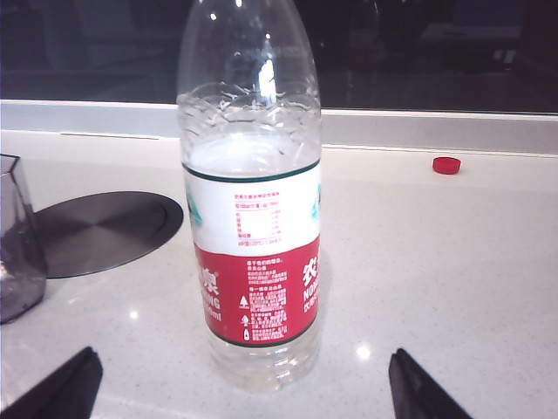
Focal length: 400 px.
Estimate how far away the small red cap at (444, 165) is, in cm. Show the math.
Physical size ≈ 3.5 cm
Endpoints: (432, 165), (460, 165)
Size in the image = 460 − 432 = 28 px
Depth = focal length × physical size ÷ size in the image = 400 × 3.5 ÷ 28 = 50.0 cm
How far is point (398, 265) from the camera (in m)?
0.331
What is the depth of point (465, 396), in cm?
21.8
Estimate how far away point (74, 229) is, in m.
0.396
